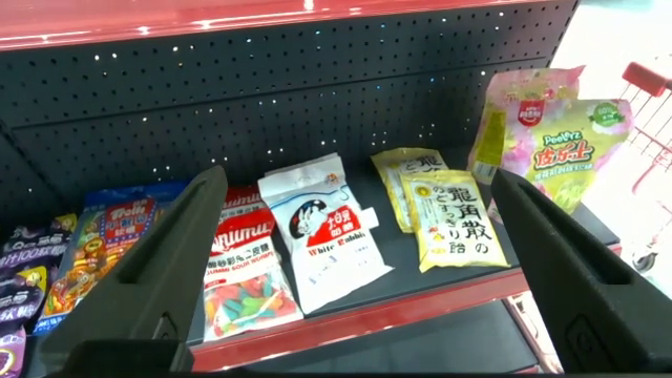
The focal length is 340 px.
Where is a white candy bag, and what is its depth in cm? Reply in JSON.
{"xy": [307, 194], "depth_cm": 54.5}
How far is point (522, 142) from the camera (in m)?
0.482
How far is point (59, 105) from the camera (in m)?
0.471
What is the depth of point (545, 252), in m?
0.098
